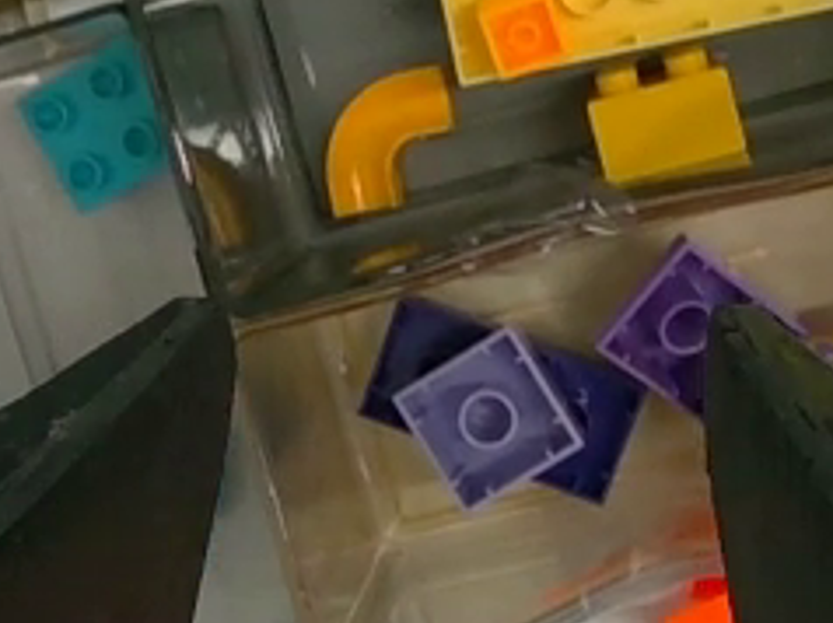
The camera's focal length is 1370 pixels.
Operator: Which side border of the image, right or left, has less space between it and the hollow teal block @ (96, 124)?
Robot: left
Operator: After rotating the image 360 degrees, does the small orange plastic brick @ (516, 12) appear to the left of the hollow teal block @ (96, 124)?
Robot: no
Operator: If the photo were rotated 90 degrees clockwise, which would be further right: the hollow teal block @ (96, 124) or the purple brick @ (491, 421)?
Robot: the hollow teal block
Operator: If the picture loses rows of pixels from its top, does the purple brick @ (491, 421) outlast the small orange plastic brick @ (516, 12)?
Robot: yes
